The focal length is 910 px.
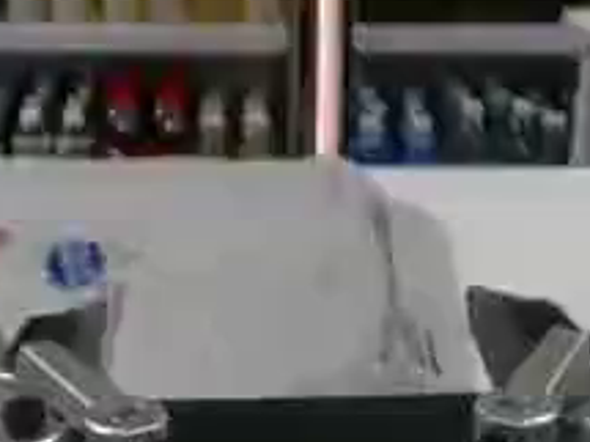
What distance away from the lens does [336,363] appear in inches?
17.56

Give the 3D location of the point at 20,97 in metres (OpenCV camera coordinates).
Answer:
(-0.471, -0.211, 1.529)

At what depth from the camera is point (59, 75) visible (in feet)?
5.20

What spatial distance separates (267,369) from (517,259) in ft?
0.62

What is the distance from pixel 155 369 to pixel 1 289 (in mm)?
118

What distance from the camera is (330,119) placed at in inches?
51.79

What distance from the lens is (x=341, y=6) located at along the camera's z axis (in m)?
1.25

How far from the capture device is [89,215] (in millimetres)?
586

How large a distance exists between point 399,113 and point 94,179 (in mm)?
948

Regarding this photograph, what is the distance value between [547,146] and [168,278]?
1088mm

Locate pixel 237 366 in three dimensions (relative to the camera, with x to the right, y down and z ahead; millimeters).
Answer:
(-28, 68, 440)

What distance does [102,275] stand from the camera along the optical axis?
1.688 ft

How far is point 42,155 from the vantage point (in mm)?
1422

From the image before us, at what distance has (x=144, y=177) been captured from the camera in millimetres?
646

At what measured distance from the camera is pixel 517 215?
60.8 cm

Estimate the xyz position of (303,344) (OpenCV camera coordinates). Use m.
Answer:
(0.004, 0.060, 0.460)
